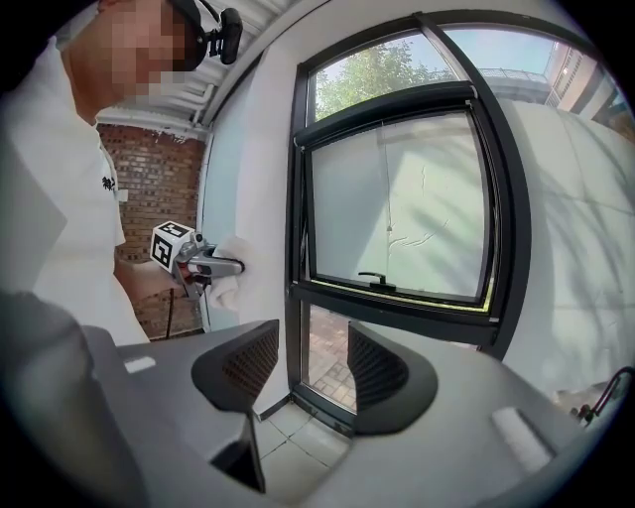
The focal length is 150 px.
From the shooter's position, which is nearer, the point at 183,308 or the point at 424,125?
the point at 424,125

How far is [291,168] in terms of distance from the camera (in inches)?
29.20

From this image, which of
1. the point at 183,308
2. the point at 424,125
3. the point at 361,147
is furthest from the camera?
the point at 183,308

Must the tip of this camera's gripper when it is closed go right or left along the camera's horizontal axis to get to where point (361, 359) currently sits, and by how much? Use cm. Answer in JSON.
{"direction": "right", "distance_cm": 3.9}

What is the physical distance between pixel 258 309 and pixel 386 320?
51.4 centimetres

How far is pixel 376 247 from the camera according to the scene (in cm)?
59.5

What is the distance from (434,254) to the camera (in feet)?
1.523

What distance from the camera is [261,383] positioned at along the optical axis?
3.19 inches

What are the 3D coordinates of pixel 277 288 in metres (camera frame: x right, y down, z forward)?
(-0.172, 0.185, 0.687)

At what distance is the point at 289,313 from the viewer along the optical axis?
706 mm

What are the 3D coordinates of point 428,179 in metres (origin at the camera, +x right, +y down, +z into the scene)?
(0.438, -0.268, 0.463)

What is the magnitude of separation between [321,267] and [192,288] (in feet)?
1.896

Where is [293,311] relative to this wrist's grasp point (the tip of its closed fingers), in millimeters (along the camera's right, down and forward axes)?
(-96, 260, 617)

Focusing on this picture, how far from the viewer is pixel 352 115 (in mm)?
533

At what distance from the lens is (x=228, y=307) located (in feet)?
0.847

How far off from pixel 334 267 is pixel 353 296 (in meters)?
0.187

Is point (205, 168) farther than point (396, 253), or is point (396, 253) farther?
point (205, 168)

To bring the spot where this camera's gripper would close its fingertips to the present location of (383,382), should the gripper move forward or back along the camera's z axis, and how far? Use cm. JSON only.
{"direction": "back", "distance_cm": 4.3}

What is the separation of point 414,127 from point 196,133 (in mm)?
2416

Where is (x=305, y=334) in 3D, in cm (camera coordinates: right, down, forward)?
(-4.7, 47.8, 77.1)

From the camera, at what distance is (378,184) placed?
584 millimetres

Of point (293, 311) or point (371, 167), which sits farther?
point (293, 311)

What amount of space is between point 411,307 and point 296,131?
1.052 meters

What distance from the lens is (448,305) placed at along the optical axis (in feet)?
1.269

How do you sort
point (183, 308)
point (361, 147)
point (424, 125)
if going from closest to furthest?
point (424, 125), point (361, 147), point (183, 308)

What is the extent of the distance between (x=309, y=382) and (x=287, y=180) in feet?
4.008

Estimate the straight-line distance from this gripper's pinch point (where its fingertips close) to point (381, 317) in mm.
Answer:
459
